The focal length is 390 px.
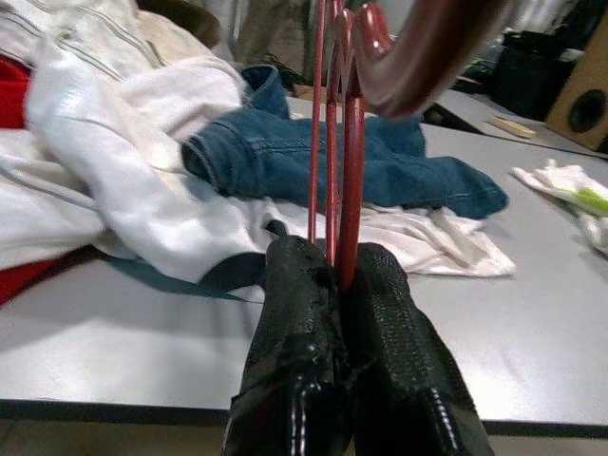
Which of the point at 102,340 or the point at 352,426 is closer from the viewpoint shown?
the point at 352,426

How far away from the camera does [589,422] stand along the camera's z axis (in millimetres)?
244

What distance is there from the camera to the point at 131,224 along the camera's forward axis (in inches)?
8.98

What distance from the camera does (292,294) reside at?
0.067 meters

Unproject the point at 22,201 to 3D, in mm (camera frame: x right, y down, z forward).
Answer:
(-153, -13, 215)

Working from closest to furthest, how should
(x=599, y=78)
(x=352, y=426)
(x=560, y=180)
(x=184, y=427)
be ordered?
(x=352, y=426)
(x=184, y=427)
(x=560, y=180)
(x=599, y=78)

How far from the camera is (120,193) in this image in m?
0.228

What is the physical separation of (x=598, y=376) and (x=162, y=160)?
0.351m

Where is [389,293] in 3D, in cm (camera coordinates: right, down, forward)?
(1.7, 1.2, 7.0)

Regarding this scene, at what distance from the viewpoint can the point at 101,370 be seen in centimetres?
20.5

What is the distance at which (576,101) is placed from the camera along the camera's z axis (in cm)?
103.5

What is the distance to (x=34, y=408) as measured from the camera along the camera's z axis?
0.613 ft

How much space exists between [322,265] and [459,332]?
252 millimetres

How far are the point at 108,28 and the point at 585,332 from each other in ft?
1.635

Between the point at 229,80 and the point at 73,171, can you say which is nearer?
the point at 73,171

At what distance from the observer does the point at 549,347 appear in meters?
0.297

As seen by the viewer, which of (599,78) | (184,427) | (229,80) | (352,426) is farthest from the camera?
(599,78)

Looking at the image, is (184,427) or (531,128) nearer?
(184,427)

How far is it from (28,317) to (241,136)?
0.166m

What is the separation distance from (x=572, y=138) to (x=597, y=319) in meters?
0.894

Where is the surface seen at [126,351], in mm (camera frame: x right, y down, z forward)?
(-97, 71, 218)

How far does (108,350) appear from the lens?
21.6 cm

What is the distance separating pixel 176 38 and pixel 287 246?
44.7cm
